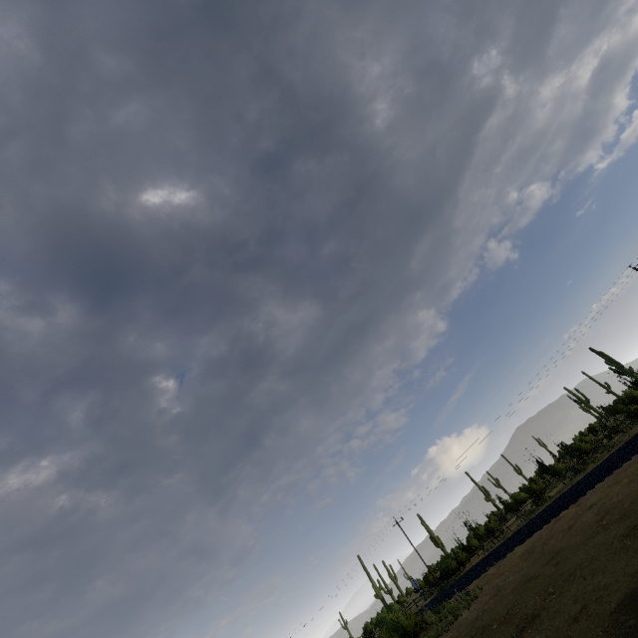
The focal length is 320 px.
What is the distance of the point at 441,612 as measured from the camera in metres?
21.1

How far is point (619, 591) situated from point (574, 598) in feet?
7.41

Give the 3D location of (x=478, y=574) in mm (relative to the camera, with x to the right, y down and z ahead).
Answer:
(12288, 19638, 24500)

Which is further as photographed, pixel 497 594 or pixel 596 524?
pixel 497 594

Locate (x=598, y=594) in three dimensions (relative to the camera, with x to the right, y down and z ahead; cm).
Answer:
(794, 782, 905)

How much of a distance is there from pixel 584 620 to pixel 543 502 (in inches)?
1122

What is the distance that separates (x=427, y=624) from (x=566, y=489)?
52.9 ft

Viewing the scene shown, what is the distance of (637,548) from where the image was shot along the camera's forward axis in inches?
372

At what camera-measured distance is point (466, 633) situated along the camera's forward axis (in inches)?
611

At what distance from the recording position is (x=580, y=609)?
30.0 ft

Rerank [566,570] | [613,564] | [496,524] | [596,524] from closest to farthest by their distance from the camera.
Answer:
[613,564] → [566,570] → [596,524] → [496,524]

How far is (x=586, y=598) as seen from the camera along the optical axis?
30.9 ft

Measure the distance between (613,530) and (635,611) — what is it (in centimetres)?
615

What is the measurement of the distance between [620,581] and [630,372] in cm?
5242

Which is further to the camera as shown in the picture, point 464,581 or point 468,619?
point 464,581

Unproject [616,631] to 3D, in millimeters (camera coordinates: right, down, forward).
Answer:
(6661, 6996, 7141)

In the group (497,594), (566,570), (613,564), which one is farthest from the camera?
(497,594)

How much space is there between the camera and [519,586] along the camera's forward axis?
1506cm

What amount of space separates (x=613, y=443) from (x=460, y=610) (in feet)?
62.0

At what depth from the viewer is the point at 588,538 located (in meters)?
13.2

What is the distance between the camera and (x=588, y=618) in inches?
334

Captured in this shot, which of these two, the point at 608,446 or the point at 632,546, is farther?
the point at 608,446

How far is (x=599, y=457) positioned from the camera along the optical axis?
2752cm
